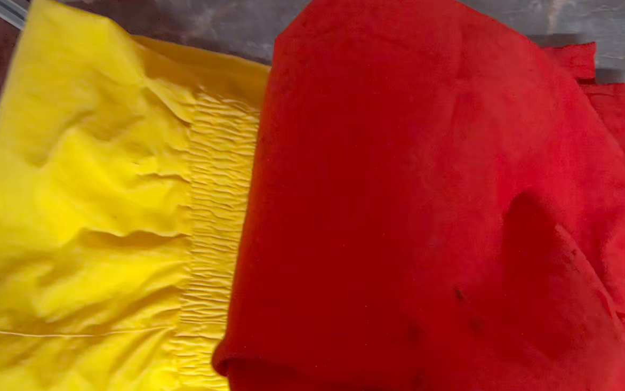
How far from the camera would you say the spot at (173,188) is, in inches?
Answer:
9.7 inches, roughly.
How far from the camera would you say the spot at (78,291) is, in inches?
Answer:
10.1 inches, roughly.
How far from the camera would you say the spot at (203,53) is, in inches?
Answer:
11.7 inches, roughly.
